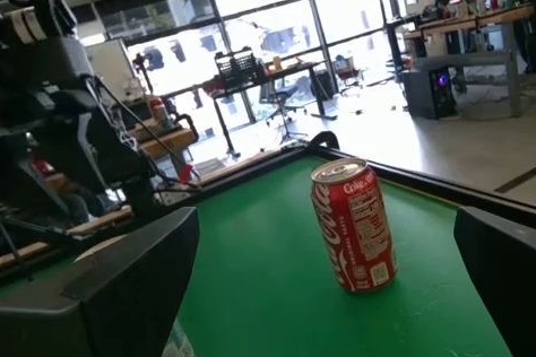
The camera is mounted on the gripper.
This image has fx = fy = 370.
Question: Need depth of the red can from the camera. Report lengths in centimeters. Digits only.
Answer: 32.1

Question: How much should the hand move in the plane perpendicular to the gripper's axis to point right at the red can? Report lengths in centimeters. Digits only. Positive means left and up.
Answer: [-3.4, -11.7]

